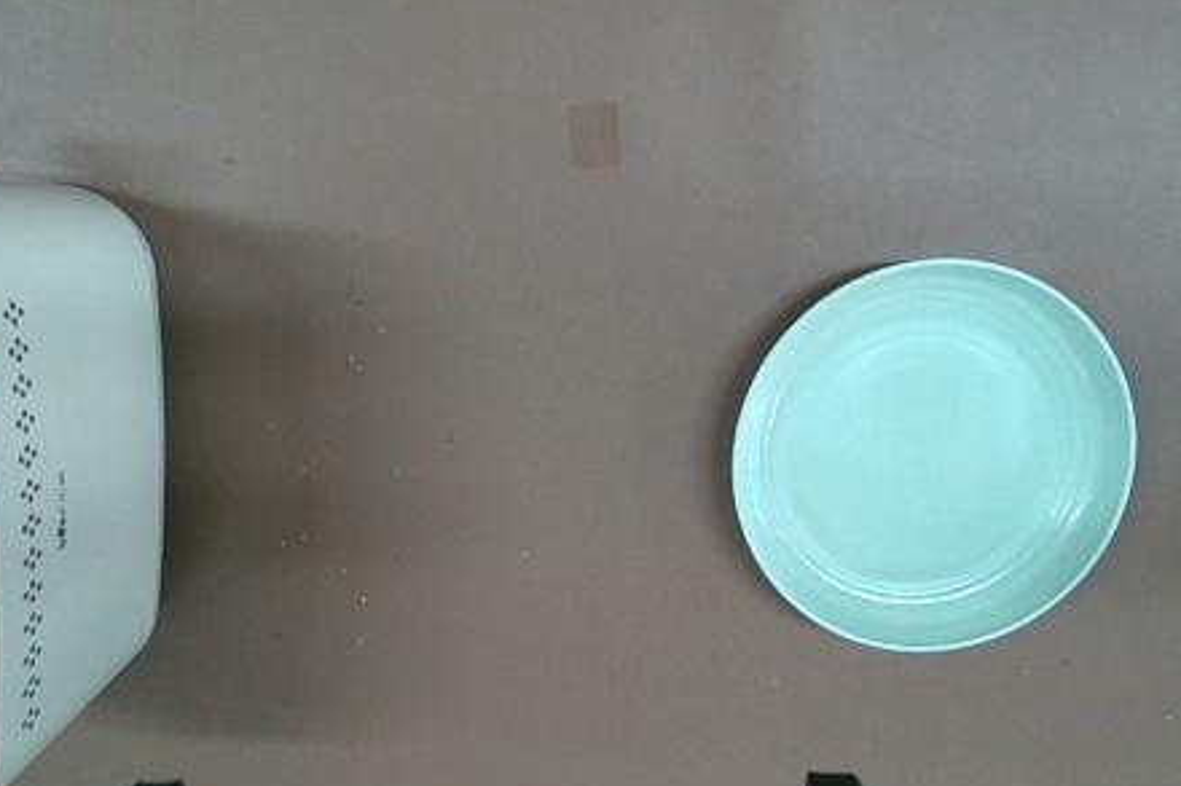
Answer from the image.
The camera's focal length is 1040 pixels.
Is the mint-green plate near (932, 438) narrower than 34 cm or not?
Answer: Yep
If the camera stays put, does the mint-green plate near (932, 438) need to go right or left to end up horizontally centred?
Answer: Left
